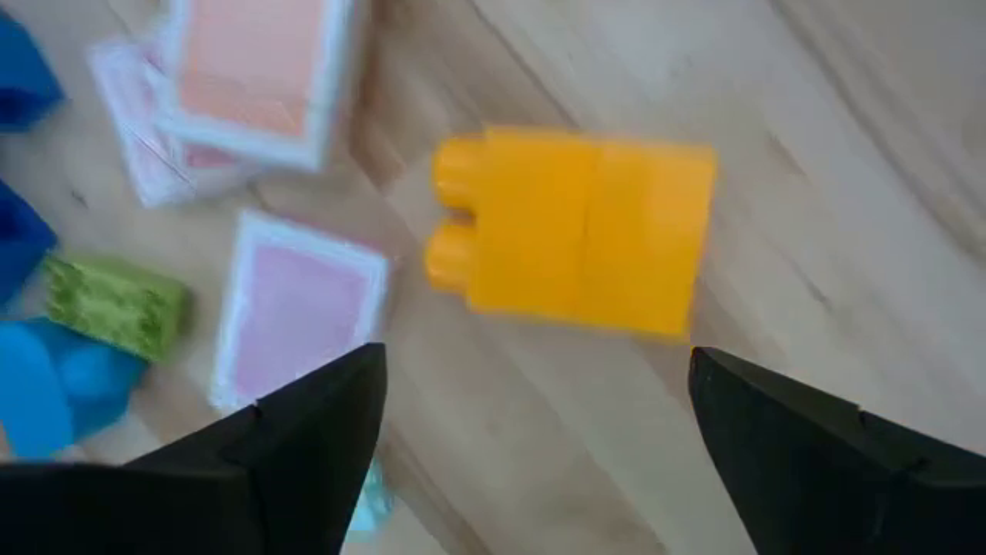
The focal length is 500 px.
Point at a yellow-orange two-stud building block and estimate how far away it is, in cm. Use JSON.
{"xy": [576, 247], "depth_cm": 17.0}
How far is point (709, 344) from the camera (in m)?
0.198
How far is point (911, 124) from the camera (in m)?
0.173
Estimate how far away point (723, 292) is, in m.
0.194
